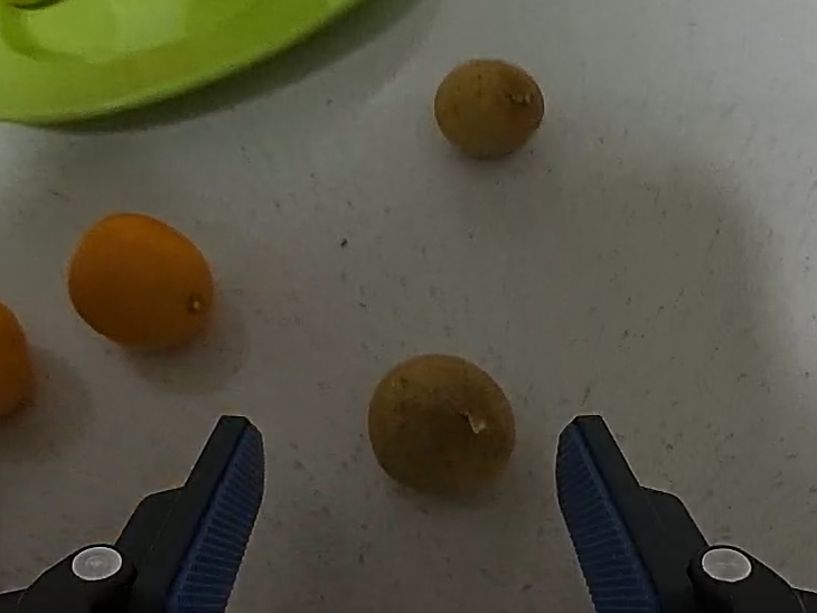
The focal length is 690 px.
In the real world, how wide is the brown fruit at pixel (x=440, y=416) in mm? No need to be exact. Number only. 28
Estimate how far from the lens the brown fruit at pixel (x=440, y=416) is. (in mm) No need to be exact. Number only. 126
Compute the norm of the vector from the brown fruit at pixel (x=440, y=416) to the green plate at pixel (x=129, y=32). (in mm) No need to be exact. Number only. 184
